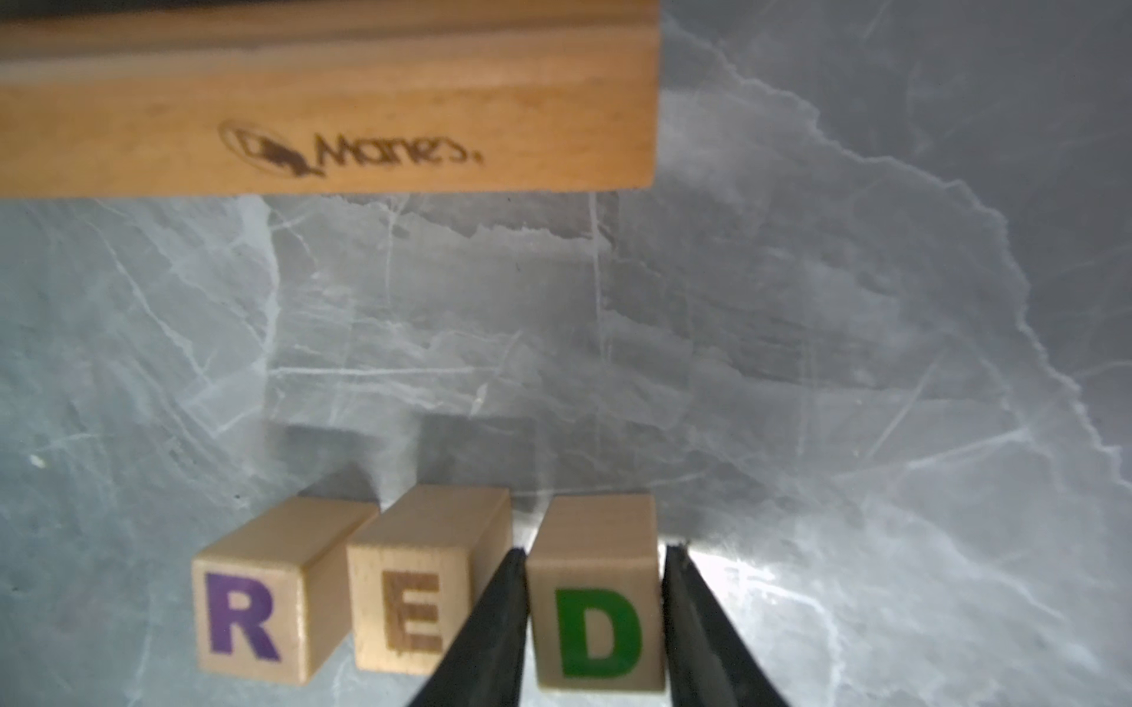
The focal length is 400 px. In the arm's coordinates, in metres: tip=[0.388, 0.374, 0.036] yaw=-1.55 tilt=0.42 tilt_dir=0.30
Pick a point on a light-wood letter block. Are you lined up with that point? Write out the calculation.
Light-wood letter block: pixel (591, 563)
Spot straight below the gripper: (580, 572)
Error right in the image ≈ 0.004 m
Error up in the image ≈ 0.007 m
Image right, in the arm's axes = (cos(yaw), sin(yaw)) = (cos(-1.55), sin(-1.55)) = (0.021, -1.000)
Image up, in the arm's axes = (-sin(yaw), cos(yaw)) = (1.000, 0.021)
Move = error right × image right + error up × image up = 0.004 × (0.021, -1.000) + 0.007 × (1.000, 0.021) = (0.007, -0.004) m
Target = tip + move = (0.388, 0.374) + (0.007, -0.004) = (0.395, 0.370) m
Distance to move = √(0.007² + (-0.004)²) = 0.008 m
Lined up (within 0.02 m)? 0.008 < 0.02, so yes
